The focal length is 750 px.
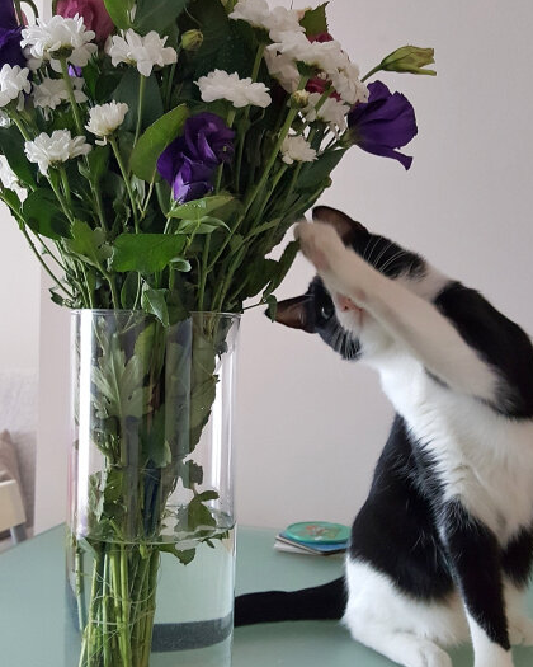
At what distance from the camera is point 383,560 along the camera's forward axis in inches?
31.6

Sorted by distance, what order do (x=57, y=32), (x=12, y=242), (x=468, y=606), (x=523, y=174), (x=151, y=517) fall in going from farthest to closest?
(x=12, y=242), (x=523, y=174), (x=468, y=606), (x=151, y=517), (x=57, y=32)

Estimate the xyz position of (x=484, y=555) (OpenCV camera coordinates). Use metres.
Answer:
(0.21, 0.21, 0.72)

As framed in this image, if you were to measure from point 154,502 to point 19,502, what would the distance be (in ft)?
2.77

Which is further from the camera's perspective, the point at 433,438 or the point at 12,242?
the point at 12,242

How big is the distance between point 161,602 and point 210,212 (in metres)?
0.28

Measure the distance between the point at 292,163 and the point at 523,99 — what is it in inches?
29.1

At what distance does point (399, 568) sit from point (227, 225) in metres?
0.47

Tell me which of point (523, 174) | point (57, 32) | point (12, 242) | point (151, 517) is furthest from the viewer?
point (12, 242)

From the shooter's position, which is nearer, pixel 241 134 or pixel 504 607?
pixel 241 134

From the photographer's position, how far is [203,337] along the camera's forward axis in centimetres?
53

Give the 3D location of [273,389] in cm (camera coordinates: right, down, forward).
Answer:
(1, 9, 126)

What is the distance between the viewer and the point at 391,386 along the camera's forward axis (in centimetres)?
83

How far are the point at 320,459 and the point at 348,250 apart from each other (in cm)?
60

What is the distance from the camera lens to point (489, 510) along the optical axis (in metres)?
0.74

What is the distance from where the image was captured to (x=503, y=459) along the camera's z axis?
2.42 ft

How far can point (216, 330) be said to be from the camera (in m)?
0.55

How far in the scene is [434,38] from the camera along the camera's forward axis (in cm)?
116

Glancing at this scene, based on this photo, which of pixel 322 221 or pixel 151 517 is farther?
pixel 322 221

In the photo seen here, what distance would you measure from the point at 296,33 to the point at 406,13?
0.77 m

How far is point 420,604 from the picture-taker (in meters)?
0.78

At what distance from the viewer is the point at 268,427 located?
126cm

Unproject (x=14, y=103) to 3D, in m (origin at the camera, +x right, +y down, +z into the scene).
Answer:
(-0.16, -0.15, 0.48)
